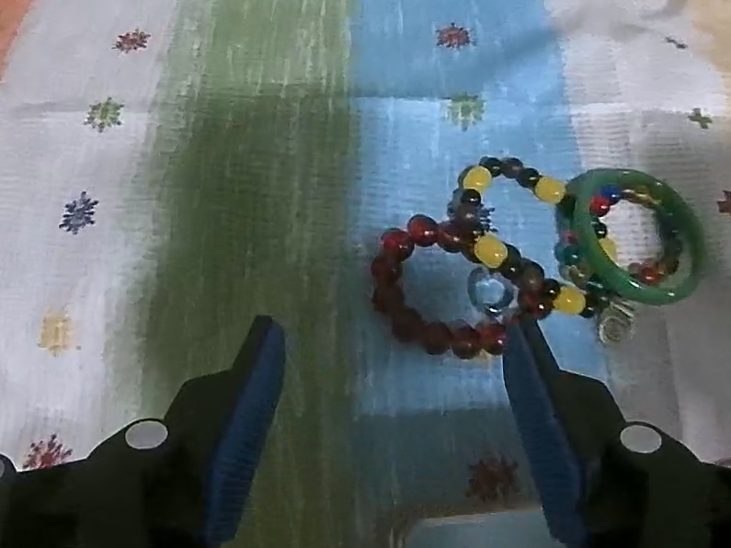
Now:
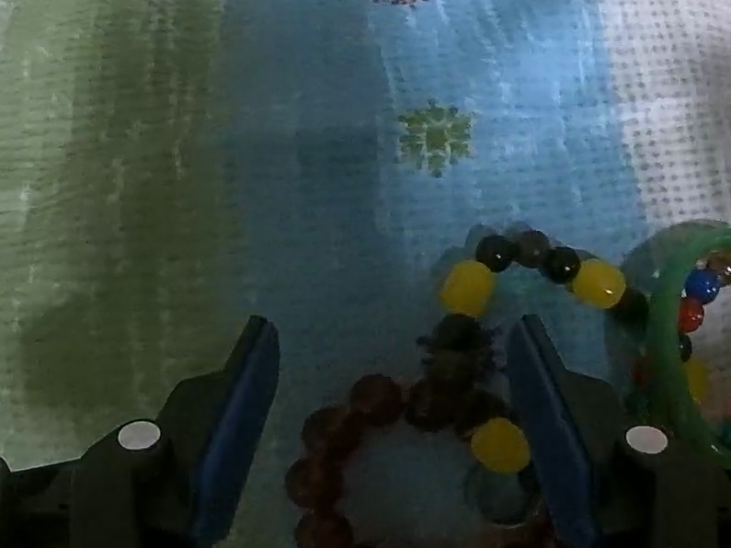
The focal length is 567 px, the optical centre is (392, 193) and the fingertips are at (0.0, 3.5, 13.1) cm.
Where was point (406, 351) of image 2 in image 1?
[441, 210]
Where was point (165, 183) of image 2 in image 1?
[322, 116]
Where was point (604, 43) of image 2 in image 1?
[563, 73]
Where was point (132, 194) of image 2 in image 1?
[299, 123]
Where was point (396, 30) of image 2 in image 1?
[448, 59]
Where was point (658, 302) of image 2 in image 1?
[580, 200]
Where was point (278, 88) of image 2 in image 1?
[382, 81]
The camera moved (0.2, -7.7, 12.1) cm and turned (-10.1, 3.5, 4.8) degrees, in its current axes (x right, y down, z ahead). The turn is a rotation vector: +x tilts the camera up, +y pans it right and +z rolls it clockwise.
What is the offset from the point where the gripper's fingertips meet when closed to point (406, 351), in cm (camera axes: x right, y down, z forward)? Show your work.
Match in image 1: (441, 210)
Lens distortion: small
With the camera's turn undone = (441, 210) rotated by (10.1, -3.5, -4.8) degrees = (404, 107)
Shift in y = 107 - 351 = -244 px
Pixels from centre = 107 - 193 = -86 px
Depth = (focal length * move down - pixels from centre * move ahead) / shift = (567 * (-7.7) - (-86) * 12.1) / (-244) = (-4365.9 - (-1040.6)) / (-244) = -3325.3 / (-244) = 13.6 cm
Right of the camera = (x - centre x) * depth / focal length = (406 - 392) * 13.6 / 567 = 0.3 cm
Down from the camera = (y - centre y) * depth / focal length = (351 - 193) * 13.6 / 567 = 3.8 cm
From the fingertips = (right, down, depth) - fingertips = (0.3, 3.8, 13.6) - (0.0, 3.5, 13.1) = (0.3, 0.3, 0.5) cm
Would the fingertips close on that exact spot? yes
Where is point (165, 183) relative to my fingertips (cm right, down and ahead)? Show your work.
Match in image 1: (322, 116)
Lens distortion: small
With the camera's turn undone = (322, 116) rotated by (10.1, -3.5, -4.8) degrees = (272, 17)
Shift in y = 17 - 183 = -166 px
Pixels from centre = 17 - 193 = -176 px
Depth = (focal length * move down - pixels from centre * move ahead) / shift = (567 * (-7.7) - (-176) * 12.1) / (-166) = (-4365.9 - (-2129.6)) / (-166) = -2236.3 / (-166) = 13.5 cm
Right of the camera ≈ -5.8 cm
Down from the camera ≈ -0.2 cm
From the fingertips = (right, down, depth) - fingertips = (-5.8, -0.2, 13.5) - (0.0, 3.5, 13.1) = (-5.8, -3.7, 0.4) cm
Would the fingertips close on that exact spot? no
